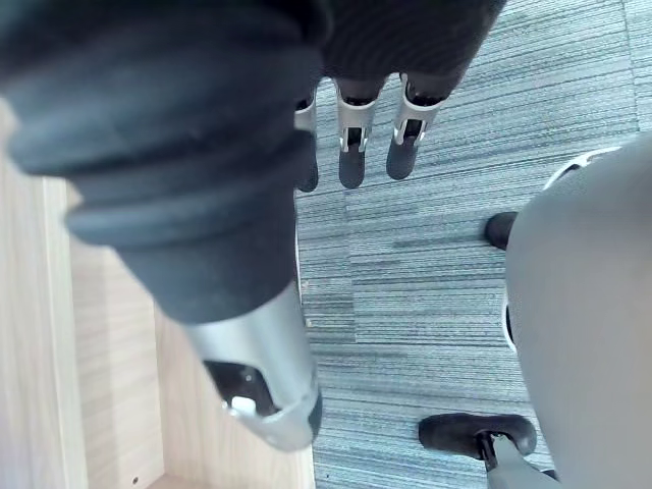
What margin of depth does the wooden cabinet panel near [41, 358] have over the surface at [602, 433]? ~14.1 cm
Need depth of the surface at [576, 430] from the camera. ~12.7 cm
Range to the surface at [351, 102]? ~13.6 cm
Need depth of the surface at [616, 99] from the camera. ~46.7 cm
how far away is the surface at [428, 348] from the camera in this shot ~57.8 cm
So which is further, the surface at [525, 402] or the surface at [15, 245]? the surface at [525, 402]
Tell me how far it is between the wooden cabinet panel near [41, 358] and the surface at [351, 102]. ~31.4 cm
